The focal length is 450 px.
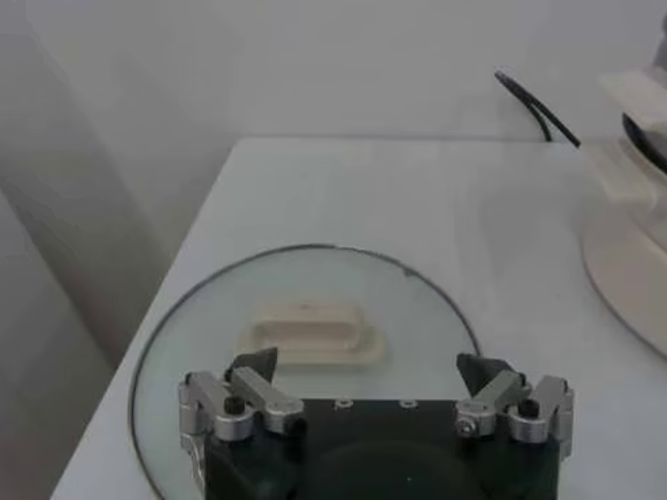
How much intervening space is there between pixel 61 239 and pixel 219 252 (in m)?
0.503

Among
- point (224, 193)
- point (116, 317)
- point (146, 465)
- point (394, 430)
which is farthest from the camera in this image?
point (116, 317)

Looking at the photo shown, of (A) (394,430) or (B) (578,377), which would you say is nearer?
(A) (394,430)

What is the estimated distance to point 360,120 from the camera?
24.73 inches

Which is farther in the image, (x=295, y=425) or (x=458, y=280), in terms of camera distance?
(x=458, y=280)

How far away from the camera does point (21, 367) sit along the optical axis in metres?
0.638

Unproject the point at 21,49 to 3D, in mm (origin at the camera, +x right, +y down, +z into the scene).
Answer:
(-416, -267, 602)

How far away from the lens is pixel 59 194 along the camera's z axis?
0.752 metres

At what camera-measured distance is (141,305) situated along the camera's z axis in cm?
91.6

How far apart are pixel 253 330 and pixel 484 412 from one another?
0.708 ft

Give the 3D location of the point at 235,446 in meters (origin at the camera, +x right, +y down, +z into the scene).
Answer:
(-0.032, 0.064, 0.146)

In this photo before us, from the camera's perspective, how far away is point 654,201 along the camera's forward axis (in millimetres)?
314

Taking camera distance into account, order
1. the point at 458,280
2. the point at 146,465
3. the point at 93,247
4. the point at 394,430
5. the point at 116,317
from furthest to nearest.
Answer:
the point at 116,317, the point at 93,247, the point at 458,280, the point at 146,465, the point at 394,430

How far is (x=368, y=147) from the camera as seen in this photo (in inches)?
24.63

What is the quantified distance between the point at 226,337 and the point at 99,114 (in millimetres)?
453

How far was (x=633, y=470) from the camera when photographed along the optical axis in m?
0.299

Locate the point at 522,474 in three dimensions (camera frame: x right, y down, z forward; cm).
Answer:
(5.6, 6.7, 13.1)

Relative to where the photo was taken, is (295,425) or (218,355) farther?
(218,355)

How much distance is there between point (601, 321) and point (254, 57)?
504mm

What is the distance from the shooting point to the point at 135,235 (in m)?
0.795

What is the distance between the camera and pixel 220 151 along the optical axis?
0.677 meters

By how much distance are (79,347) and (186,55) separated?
0.506m

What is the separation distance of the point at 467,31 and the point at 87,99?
20.73 inches
